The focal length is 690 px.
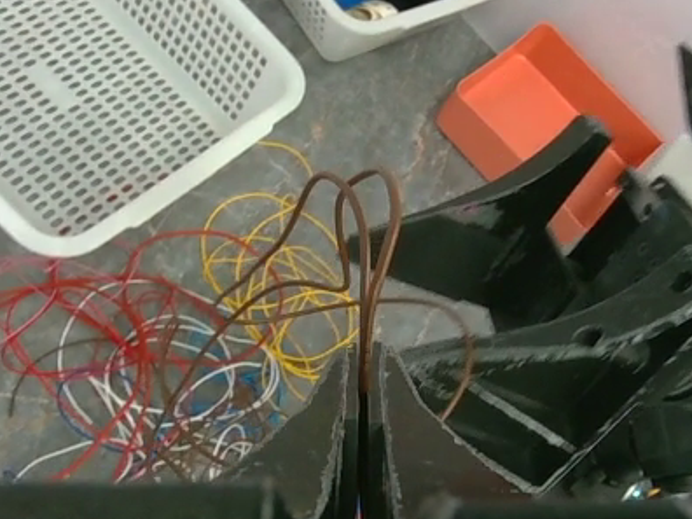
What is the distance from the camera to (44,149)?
0.581 m

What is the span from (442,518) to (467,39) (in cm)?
83.1

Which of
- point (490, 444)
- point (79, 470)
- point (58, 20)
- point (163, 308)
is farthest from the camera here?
point (58, 20)

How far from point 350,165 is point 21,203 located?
0.297m

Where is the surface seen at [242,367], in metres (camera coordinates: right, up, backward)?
(-0.086, -0.090, -0.570)

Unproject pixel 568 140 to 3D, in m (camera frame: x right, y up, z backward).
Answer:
(0.095, 0.050, -0.288)

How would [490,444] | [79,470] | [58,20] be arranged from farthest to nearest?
[58,20] → [79,470] → [490,444]

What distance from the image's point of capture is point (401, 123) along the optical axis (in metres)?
0.726

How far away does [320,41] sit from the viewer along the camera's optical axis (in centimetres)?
69.0

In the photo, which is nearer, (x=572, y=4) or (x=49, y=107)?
(x=49, y=107)

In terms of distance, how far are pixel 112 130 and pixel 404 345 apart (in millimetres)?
322

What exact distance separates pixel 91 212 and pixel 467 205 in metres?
0.386

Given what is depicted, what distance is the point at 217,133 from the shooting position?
638 mm

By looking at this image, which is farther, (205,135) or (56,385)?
(205,135)

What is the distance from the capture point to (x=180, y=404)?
1.784 ft

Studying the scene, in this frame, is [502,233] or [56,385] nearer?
[502,233]

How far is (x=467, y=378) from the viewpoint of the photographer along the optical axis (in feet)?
0.740

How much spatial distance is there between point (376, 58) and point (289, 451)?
70.7 cm

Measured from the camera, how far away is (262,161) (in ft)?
2.143

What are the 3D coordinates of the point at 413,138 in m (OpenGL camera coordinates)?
(0.071, 0.127, -0.723)

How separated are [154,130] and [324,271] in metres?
0.198

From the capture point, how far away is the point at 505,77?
0.796 metres

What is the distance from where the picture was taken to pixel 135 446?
0.519m
